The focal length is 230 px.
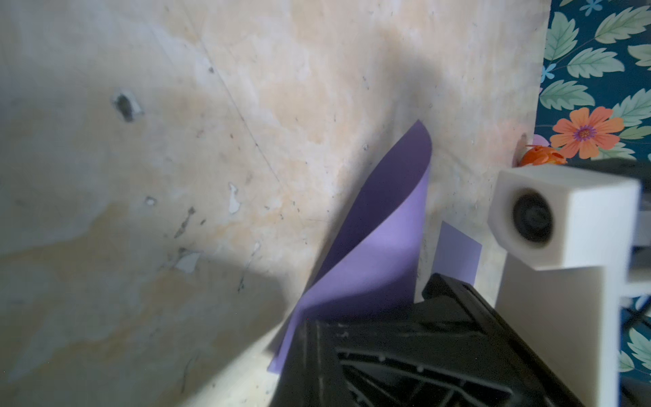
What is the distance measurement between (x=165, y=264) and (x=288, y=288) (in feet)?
0.17

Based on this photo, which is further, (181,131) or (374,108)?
(374,108)

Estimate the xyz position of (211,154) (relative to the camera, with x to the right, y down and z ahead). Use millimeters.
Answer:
(-37, -17, 82)

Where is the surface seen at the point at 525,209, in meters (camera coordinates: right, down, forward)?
(0.067, 0.001, 0.073)

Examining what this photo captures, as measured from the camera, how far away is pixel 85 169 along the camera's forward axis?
0.204 feet

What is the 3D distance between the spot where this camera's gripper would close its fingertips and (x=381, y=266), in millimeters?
39

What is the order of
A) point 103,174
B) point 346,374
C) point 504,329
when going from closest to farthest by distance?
point 103,174, point 346,374, point 504,329

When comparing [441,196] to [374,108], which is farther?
[441,196]

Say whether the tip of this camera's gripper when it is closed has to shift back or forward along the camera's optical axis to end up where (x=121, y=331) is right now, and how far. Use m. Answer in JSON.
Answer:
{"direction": "back", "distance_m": 0.024}

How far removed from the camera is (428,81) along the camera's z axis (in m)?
0.17

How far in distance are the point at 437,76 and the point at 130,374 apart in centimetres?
23.8

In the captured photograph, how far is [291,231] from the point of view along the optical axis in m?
0.11

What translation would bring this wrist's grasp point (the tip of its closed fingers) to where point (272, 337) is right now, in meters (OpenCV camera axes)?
(-0.021, 0.007, 0.011)

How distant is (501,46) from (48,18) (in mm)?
390

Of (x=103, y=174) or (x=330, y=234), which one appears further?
(x=330, y=234)

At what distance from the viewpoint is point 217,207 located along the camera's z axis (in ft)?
0.28

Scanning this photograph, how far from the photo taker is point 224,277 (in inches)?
3.51

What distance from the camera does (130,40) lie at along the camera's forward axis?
0.213 ft

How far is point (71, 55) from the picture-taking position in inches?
2.30

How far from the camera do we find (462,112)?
0.716 ft

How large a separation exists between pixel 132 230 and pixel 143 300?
0.072 feet

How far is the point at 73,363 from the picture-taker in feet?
0.21

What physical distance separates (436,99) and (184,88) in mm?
182

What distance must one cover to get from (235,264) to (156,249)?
0.03m

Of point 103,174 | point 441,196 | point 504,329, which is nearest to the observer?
point 103,174

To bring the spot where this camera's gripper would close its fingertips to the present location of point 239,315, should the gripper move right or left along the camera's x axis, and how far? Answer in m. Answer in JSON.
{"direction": "left", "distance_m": 0.032}

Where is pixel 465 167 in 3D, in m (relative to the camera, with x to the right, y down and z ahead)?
(0.155, -0.036, 0.236)
